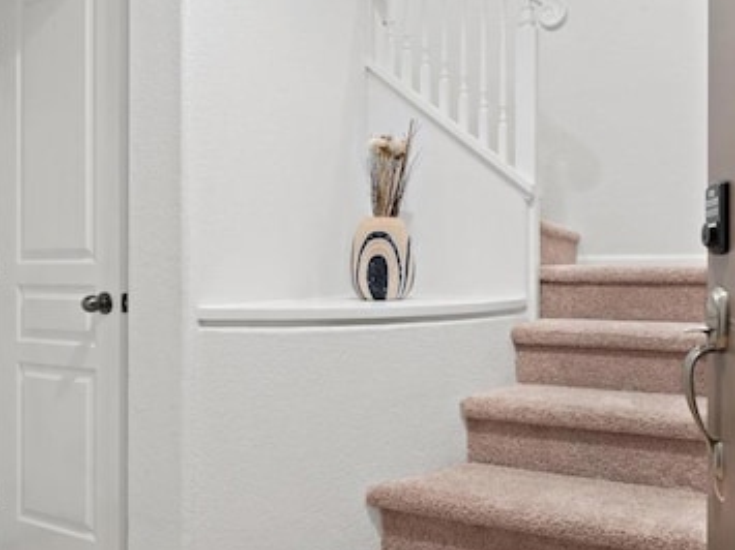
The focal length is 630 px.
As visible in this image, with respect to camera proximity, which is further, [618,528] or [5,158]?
[5,158]

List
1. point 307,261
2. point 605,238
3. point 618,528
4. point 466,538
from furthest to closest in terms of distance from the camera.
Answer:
point 605,238 > point 307,261 > point 466,538 > point 618,528

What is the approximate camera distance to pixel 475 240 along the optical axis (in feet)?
7.71

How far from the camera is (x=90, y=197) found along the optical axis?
2.11m

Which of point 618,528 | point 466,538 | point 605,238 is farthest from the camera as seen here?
point 605,238

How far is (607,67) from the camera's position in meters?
3.19

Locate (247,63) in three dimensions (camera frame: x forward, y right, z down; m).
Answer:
(1.88, -0.33, -0.60)

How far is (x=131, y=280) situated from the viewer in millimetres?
1807

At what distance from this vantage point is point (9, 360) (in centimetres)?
235

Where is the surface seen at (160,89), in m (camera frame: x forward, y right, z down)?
(1.74, -0.52, -0.48)

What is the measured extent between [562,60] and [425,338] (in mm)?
2152

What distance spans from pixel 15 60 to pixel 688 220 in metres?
2.90

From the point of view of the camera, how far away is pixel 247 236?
6.14ft

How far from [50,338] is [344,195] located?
105 cm

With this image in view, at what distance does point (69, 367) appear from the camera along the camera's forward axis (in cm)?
216

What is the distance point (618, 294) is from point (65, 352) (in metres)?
1.87

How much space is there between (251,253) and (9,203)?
39.2 inches

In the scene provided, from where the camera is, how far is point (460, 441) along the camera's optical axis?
196 centimetres

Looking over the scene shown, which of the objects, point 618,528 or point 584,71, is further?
point 584,71

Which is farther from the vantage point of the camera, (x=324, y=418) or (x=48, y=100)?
(x=48, y=100)

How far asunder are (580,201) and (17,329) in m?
2.56

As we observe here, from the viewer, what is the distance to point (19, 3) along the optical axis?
2315 millimetres

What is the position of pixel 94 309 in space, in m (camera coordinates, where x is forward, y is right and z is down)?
(2.05, -0.80, 0.10)
